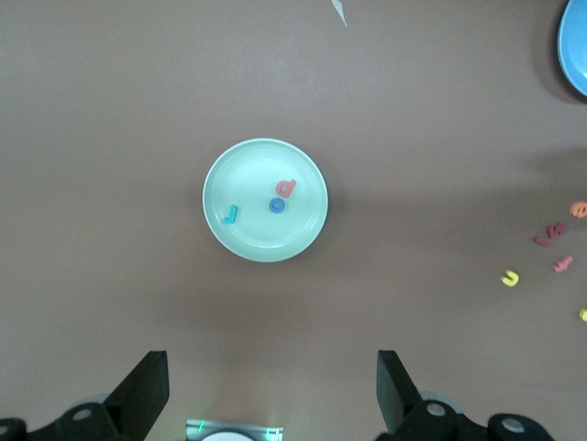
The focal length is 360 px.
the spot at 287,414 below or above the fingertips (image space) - below
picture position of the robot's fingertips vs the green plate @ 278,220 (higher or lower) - lower
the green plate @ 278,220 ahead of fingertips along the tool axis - 16.8 in
